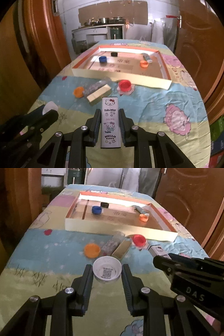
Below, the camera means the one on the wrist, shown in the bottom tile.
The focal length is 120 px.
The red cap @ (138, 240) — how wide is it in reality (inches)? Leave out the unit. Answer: 1.4
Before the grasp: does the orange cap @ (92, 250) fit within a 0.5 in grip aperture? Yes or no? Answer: No.
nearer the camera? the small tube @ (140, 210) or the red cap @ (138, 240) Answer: red cap
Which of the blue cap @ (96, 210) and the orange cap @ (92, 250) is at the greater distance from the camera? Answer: blue cap
